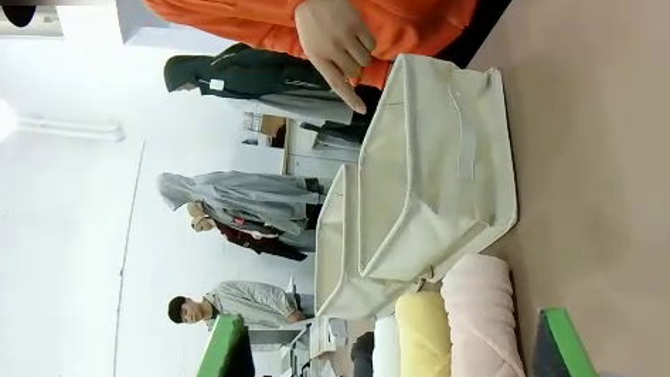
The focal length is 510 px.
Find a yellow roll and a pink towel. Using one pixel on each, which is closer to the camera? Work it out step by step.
Yellow roll: pixel (424, 335), depth ~ 65.4 cm
Pink towel: pixel (487, 370), depth ~ 49.1 cm
Comparison: 49.1 < 65.4
Closer: pink towel
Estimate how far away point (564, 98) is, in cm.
50.1
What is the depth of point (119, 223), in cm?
424.6
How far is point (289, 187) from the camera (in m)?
2.77
